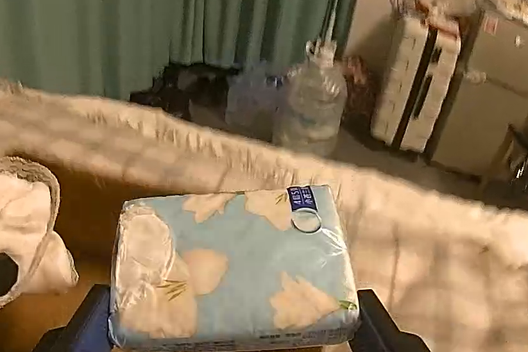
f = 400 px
[INFO] the blue flowered tissue pack actual length: 2.8 in.
[INFO] depth to the blue flowered tissue pack: 4.4 in.
[INFO] estimated 3D distance, the cloth at (22, 220) to the blue flowered tissue pack at (234, 265): 4.1 in.
